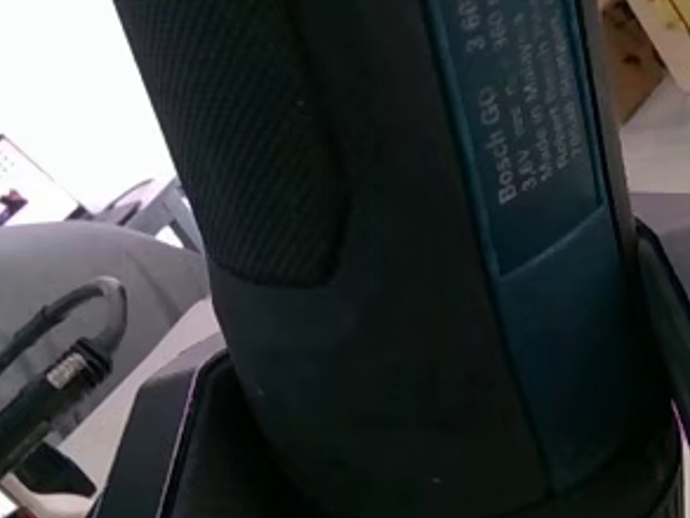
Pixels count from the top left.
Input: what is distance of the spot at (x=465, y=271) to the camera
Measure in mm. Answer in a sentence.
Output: The spot at (x=465, y=271) sits 62 millimeters from the camera.
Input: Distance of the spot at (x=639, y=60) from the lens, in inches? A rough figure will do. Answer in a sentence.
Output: In this image, the depth of the spot at (x=639, y=60) is roughly 20 inches.
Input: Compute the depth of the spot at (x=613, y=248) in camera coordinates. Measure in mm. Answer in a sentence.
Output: The camera is separated from the spot at (x=613, y=248) by 68 millimeters.
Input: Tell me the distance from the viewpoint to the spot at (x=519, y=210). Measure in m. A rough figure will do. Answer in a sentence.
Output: The distance between the lens and the spot at (x=519, y=210) is 0.06 meters.
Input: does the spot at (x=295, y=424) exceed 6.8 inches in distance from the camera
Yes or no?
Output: No.
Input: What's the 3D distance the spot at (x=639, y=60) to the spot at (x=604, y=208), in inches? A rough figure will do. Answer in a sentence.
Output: The spot at (x=604, y=208) lies at a distance from the spot at (x=639, y=60) of about 18 inches.
